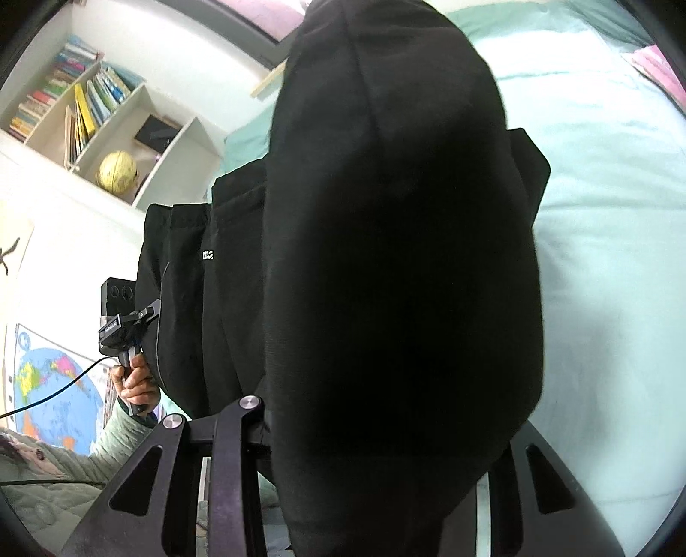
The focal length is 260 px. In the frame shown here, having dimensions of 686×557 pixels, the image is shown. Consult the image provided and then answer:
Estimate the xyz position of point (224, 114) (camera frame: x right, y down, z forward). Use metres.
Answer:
(-0.565, -0.828, 0.985)

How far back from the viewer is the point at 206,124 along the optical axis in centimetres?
104.3

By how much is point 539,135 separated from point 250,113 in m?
1.170

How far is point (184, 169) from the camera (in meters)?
1.134

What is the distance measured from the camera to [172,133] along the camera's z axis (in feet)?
3.150

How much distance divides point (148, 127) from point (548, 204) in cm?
152.4

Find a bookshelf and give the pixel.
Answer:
[107,112]

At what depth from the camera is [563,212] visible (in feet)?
0.728

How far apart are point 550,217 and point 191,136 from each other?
1.597 metres

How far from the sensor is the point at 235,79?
0.792 m

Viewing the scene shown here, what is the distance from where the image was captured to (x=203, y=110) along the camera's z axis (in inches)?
37.49

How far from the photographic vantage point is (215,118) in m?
1.011

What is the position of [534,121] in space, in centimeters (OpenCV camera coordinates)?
(29.7, -25.4, 26.7)

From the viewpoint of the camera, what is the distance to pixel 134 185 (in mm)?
786
